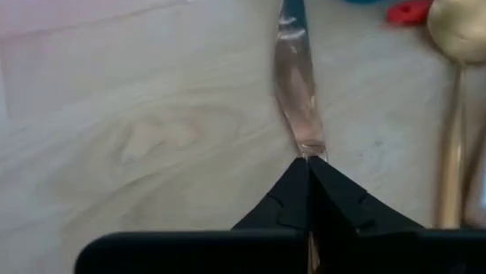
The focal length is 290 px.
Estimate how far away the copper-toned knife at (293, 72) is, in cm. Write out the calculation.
True span ~ 1.6 cm
Opposite edges: (275, 76), (311, 70)
Span in pixels = sqrt((311 - 275)**2 + (76 - 70)**2) = 36 px
Distance from the camera = focal length * true span / span in pixels = 290 * 1.6 / 36 = 12.9 cm
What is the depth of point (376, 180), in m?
0.107
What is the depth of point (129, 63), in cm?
13.0
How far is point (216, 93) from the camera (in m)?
0.122
